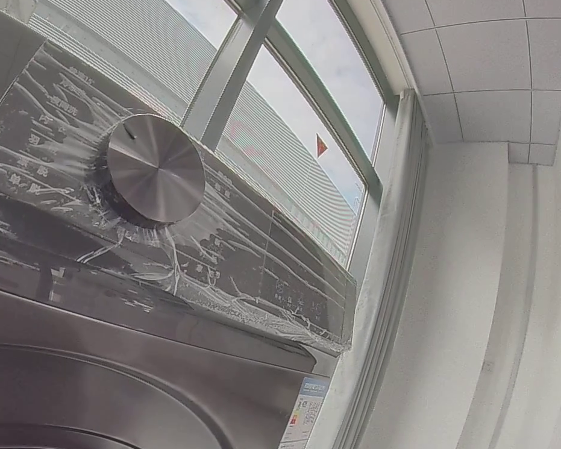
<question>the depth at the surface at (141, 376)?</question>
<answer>0.15 m.</answer>
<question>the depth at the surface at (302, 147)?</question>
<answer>1.60 m.</answer>
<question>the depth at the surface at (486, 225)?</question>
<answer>2.34 m.</answer>
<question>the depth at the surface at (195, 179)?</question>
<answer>0.17 m.</answer>
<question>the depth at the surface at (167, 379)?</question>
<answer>0.17 m.</answer>
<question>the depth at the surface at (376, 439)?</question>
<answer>1.92 m.</answer>
